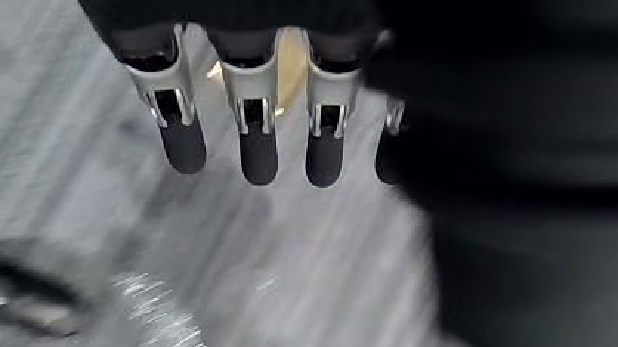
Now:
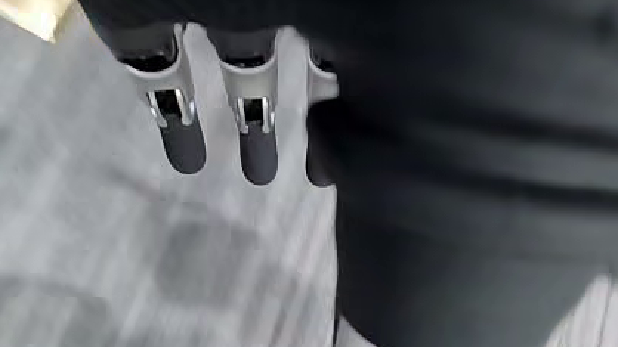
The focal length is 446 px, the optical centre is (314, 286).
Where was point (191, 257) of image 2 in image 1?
[348, 313]
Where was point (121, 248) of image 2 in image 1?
[297, 301]
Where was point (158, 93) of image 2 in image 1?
on the gripper
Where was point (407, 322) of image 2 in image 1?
on the gripper
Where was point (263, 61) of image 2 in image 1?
on the gripper
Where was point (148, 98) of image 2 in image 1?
on the gripper
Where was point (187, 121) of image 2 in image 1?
on the gripper
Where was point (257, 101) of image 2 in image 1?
on the gripper
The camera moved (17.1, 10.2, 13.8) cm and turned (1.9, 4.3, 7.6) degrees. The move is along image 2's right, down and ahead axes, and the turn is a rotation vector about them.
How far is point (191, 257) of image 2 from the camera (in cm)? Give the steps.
Same point in image 1: (348, 313)
Lens distortion: small
With the camera's turn undone = (348, 313) rotated by (-1.9, -4.3, -7.6) degrees = (319, 325)
Parallax in x = 319 − 191 = 128 px
Pixels from centre = 319 − 314 = 5 px
Depth = (focal length × move right − pixels from centre × move ahead) / parallax = (446 × 17.1 − 5 × 13.8) / 128 = (7626.6 − 69) / 128 = 7557.6 / 128 = 59.0 cm
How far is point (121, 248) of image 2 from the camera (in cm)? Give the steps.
Same point in image 1: (297, 301)
Lens distortion: small
With the camera's turn undone = (297, 301) rotated by (-1.9, -4.3, -7.6) degrees = (266, 320)
Parallax in x = 266 − 121 = 145 px
Pixels from centre = 266 − 314 = -48 px
Depth = (focal length × move right − pixels from centre × move ahead) / parallax = (446 × 17.1 − (-48) × 13.8) / 145 = (7626.6 − (-662.4)) / 145 = 8289 / 145 = 57.2 cm
